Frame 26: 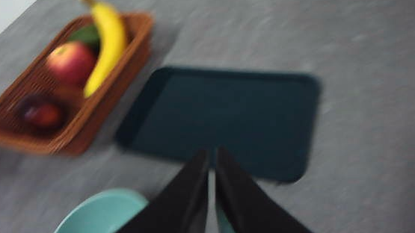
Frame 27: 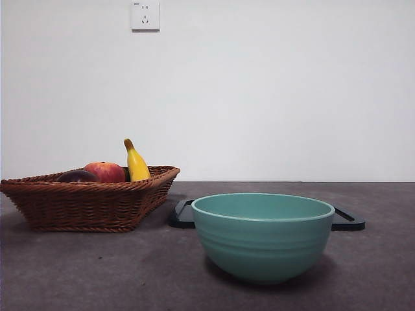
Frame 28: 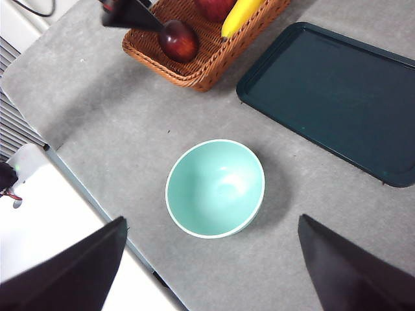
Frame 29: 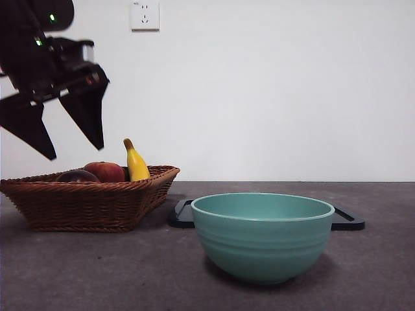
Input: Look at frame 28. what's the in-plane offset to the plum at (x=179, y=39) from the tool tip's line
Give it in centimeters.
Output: Move the gripper 5.2 cm to the left and 7.4 cm up.
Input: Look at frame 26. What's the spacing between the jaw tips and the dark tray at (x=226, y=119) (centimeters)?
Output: About 32.7 cm.
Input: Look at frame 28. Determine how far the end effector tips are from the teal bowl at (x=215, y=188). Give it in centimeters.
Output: 27.3 cm in a straight line.
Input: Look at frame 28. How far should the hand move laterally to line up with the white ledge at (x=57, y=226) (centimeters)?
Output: 24.0 cm to the left, approximately.
